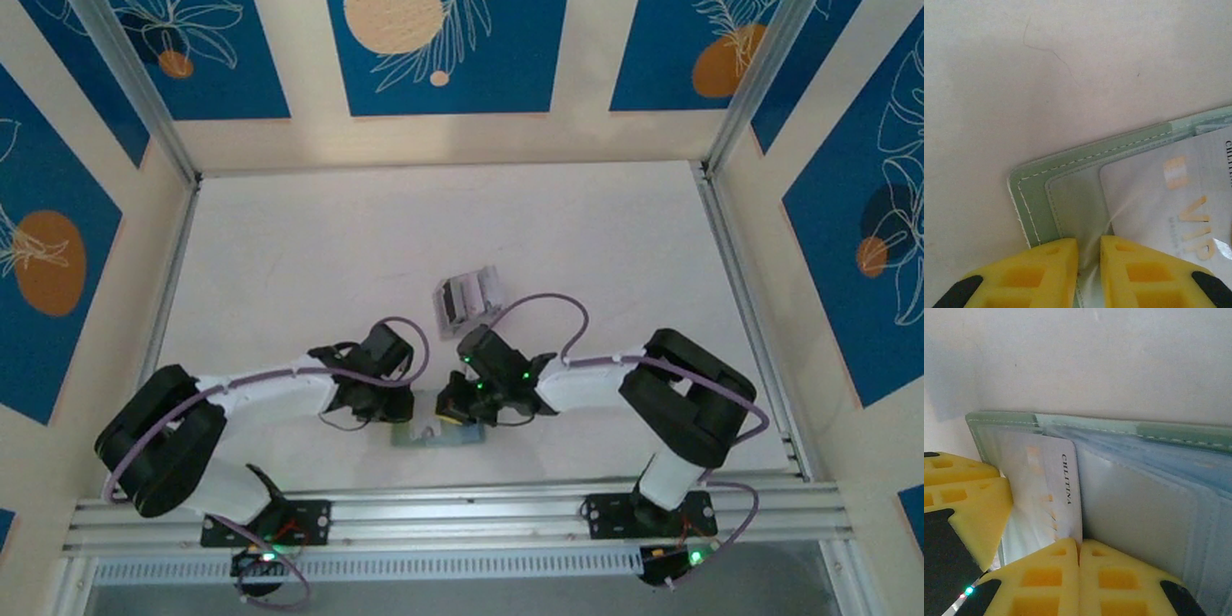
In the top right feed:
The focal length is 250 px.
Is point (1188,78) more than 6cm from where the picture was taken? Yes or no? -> Yes.
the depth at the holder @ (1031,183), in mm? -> Estimated at 78mm.
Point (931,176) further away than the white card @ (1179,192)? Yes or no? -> No.
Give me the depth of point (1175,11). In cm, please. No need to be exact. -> I'd estimate 7cm.
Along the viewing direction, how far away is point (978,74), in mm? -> It's 66mm away.
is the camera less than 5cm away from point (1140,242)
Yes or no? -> No.
